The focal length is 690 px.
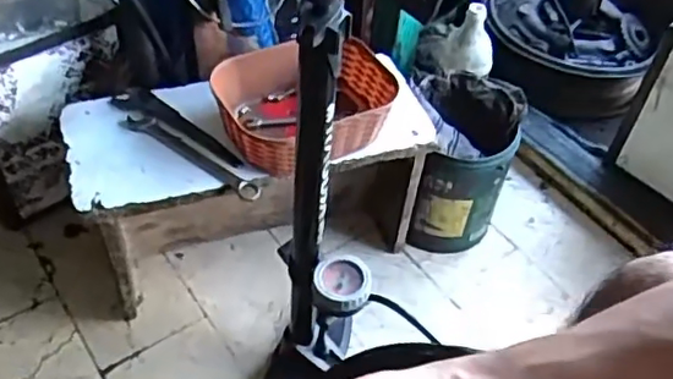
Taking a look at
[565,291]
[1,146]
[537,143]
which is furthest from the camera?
[537,143]

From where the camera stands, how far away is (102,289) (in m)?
0.982

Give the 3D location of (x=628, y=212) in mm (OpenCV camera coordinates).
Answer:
(465, 36, 1106)

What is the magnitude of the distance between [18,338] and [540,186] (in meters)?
0.833

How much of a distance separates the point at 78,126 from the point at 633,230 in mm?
829

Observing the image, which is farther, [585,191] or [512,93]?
[585,191]

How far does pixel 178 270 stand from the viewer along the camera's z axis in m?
1.014

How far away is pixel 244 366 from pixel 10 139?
0.433 metres

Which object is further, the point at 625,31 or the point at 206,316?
the point at 625,31

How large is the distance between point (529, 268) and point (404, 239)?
20.3 centimetres

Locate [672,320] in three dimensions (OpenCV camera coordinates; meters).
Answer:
(0.181, 0.071, 0.375)

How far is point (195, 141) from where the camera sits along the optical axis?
84.9 centimetres

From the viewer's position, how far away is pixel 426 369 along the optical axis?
15.66 inches

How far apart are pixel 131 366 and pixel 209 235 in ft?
0.700

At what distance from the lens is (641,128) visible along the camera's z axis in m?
1.083

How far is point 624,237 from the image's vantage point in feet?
3.582

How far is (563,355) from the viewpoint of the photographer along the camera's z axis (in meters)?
0.389

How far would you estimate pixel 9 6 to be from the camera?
33.71 inches

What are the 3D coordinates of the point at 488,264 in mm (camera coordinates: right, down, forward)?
(232, 115, 1060)

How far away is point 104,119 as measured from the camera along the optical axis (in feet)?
2.871

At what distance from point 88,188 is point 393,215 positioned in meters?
0.494

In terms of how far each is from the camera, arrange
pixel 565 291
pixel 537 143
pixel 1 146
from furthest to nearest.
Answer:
pixel 537 143, pixel 565 291, pixel 1 146

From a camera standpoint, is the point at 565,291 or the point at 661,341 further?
the point at 565,291
